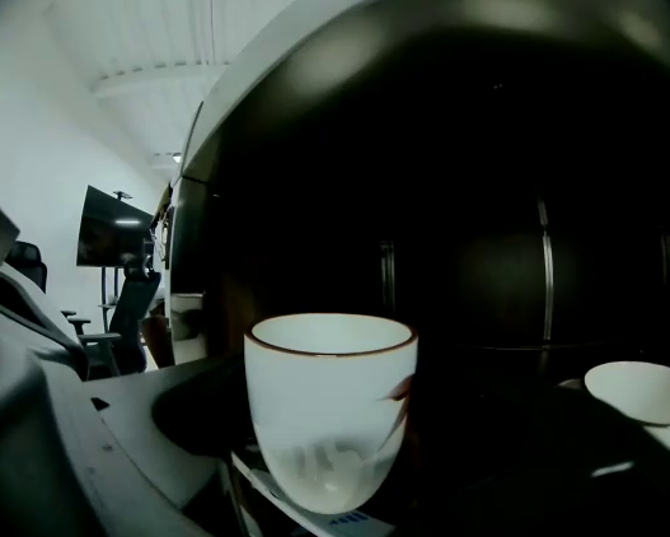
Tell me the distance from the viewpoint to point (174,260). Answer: Around 11.3 centimetres.
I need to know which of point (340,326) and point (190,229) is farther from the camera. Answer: Point (190,229) is the farther one.
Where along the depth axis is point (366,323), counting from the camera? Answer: Looks like 9.6 centimetres.
